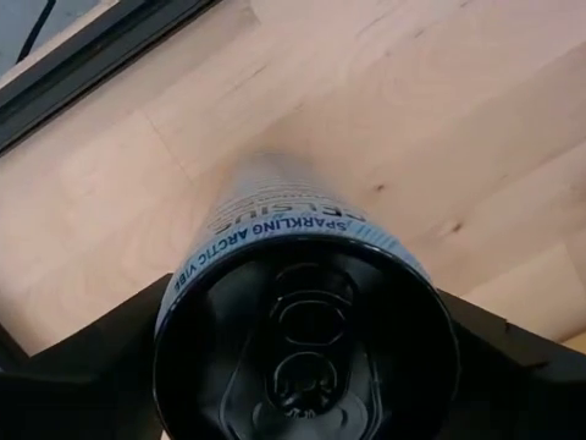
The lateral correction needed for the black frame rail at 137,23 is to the left.
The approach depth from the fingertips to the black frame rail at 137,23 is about 10.4 centimetres.
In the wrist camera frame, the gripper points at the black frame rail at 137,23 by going up.
